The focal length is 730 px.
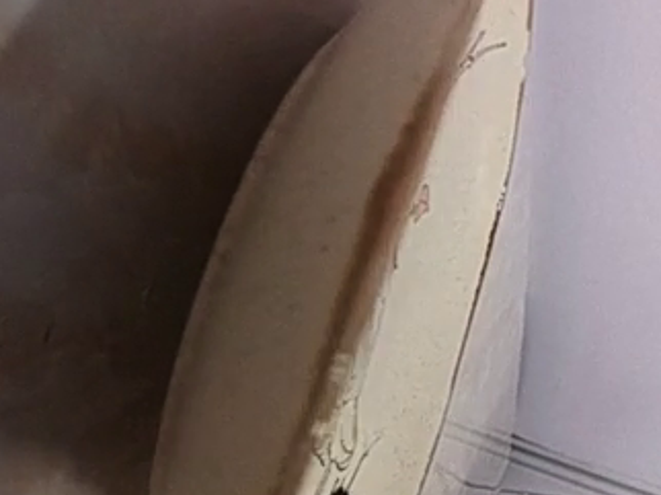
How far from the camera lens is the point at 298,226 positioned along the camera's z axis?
0.076m

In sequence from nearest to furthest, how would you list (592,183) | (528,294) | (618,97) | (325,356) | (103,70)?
(325,356)
(103,70)
(618,97)
(592,183)
(528,294)

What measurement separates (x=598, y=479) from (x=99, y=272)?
1.024 meters

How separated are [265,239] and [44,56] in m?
0.036

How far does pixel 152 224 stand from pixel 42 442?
3.9 cm

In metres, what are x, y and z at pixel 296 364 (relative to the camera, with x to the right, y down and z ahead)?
(-0.003, 0.011, 0.067)

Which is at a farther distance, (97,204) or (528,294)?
(528,294)

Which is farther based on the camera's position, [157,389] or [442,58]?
[157,389]

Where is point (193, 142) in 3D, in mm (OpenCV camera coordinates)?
(-22, -17, 116)

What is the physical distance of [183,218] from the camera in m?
0.119

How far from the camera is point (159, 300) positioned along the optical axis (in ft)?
0.392

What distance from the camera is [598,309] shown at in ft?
1.883

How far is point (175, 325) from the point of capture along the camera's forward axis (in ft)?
0.413

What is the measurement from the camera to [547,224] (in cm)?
50.6

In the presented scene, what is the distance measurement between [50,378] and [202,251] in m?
0.037

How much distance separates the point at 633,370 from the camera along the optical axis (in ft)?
2.128

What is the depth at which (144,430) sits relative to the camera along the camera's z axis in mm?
128

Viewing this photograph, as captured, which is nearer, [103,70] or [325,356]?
[325,356]

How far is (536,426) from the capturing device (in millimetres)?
929

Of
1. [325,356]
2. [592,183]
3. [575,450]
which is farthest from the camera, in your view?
[575,450]

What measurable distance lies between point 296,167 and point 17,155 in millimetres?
35

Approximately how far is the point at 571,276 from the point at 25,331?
51.2 cm

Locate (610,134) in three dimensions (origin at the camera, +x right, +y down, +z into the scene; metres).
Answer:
(0.162, -0.062, 0.393)
